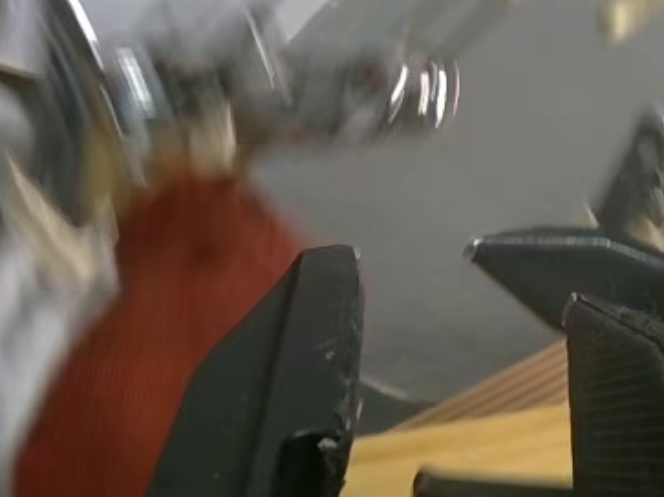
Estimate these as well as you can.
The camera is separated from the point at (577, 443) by 9.1 cm.
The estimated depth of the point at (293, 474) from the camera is 6.5 cm.
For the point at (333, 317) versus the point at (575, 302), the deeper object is the point at (575, 302).
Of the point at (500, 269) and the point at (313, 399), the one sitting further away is the point at (500, 269).
